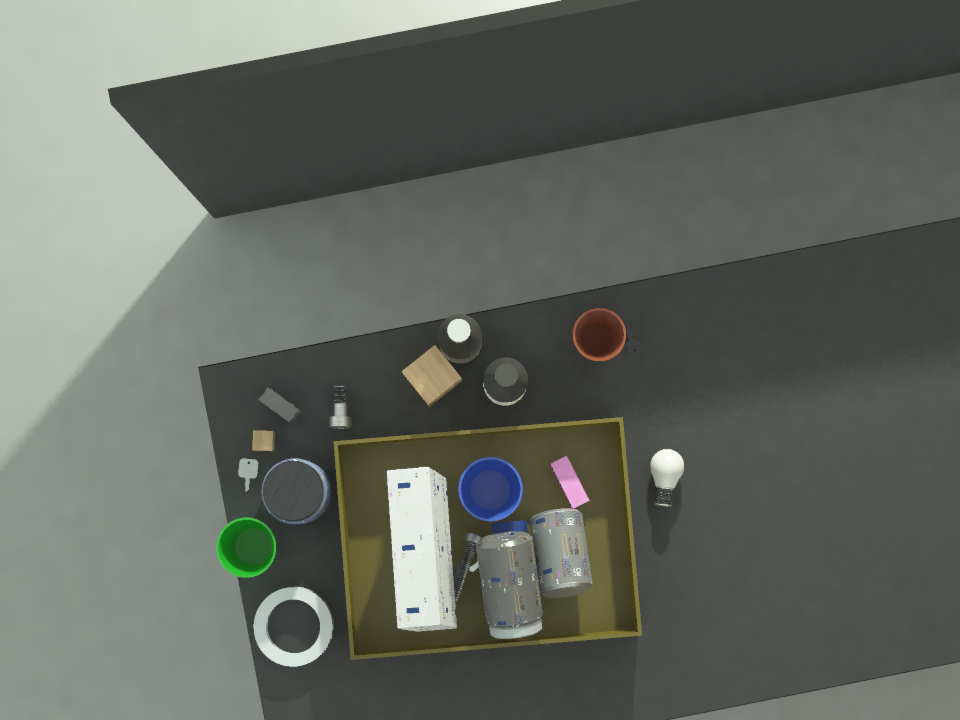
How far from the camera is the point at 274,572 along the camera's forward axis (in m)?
3.03

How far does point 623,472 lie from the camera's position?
2970mm

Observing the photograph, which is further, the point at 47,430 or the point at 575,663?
the point at 47,430

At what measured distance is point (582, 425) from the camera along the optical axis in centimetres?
300.6

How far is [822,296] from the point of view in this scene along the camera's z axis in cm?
305.5

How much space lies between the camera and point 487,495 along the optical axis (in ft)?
9.94

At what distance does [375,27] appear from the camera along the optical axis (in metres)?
3.84

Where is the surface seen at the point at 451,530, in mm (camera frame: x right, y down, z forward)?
(-40, 240, 3029)

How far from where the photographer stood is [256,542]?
119.20 inches

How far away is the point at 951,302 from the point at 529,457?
63.8 cm

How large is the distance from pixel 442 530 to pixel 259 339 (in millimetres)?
995

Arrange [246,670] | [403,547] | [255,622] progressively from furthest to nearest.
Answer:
[246,670], [255,622], [403,547]

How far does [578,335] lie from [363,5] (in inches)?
42.32

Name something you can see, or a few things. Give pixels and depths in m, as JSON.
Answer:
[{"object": "bolt", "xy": [465, 561], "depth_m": 2.981}, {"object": "box", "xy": [421, 550], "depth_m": 2.815}]

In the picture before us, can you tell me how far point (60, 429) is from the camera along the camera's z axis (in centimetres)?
378.6

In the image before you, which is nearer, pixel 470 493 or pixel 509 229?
pixel 470 493

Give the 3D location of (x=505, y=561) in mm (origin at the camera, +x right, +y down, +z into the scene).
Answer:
(34, 271, 2892)

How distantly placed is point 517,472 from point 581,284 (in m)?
0.91
